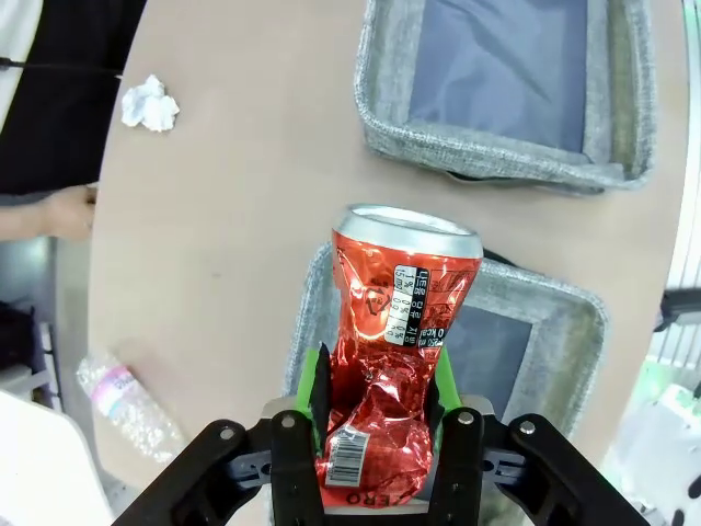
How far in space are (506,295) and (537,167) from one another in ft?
0.398

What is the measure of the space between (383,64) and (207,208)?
0.676 ft

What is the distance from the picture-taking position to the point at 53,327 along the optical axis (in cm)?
150.3

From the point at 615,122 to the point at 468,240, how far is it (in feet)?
0.915

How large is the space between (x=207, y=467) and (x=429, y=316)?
7.4 cm

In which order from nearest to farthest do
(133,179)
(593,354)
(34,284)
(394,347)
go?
(394,347), (593,354), (133,179), (34,284)

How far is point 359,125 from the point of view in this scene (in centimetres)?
32.6

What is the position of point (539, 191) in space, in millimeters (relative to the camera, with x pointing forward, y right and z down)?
(310, 158, -67)

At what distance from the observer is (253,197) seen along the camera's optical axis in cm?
34.7

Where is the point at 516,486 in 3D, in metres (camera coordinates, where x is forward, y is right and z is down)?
(0.095, 0.046, 0.062)

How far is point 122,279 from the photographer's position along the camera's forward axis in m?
0.379

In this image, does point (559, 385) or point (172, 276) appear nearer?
point (559, 385)

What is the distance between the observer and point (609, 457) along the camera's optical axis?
1.491ft

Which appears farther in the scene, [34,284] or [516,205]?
[34,284]

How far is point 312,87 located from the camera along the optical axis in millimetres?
328

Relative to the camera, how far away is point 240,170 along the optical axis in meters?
0.346

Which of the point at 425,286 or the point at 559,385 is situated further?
the point at 559,385

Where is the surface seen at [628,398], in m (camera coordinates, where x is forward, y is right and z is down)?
(0.317, 0.275, 0.129)

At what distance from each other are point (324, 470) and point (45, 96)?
0.478 meters

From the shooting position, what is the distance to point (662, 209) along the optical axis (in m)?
0.293

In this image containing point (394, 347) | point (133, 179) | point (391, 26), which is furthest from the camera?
point (133, 179)

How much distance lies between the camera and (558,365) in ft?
0.999

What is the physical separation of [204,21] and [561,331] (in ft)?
1.486
